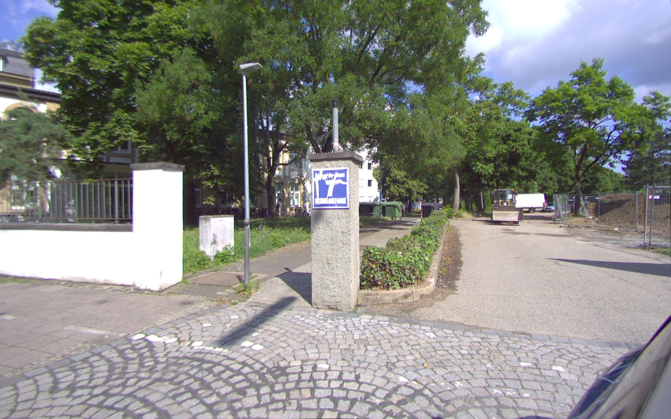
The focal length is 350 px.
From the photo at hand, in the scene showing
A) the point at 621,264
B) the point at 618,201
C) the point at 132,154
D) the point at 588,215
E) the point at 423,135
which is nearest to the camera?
the point at 621,264

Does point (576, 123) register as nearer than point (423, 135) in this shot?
No

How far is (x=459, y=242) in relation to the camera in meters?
11.5

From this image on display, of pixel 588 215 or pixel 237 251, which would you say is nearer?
pixel 237 251

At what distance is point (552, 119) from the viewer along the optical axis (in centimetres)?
2915

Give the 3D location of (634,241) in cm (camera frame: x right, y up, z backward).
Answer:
(1149, -129, -1313)

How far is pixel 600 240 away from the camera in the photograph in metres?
13.1

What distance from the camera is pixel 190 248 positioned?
328 inches

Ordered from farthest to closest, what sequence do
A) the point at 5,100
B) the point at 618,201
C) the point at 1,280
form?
the point at 618,201
the point at 5,100
the point at 1,280

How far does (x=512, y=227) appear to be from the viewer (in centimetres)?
1920

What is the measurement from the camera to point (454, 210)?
29.4m

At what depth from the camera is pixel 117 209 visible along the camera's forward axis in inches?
232

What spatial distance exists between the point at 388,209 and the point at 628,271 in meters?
21.3

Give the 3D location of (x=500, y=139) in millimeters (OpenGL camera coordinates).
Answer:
(16450, 6198, -33570)

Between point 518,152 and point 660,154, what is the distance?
5290 centimetres

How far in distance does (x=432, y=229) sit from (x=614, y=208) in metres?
25.4

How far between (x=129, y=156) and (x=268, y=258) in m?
20.8

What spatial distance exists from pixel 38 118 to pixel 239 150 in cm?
954

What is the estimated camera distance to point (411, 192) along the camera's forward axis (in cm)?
4475

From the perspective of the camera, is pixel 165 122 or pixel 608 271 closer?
pixel 608 271

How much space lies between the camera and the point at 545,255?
28.8 ft

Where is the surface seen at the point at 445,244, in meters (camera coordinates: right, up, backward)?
(3.48, -1.15, -10.52)

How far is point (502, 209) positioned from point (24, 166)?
26.0m
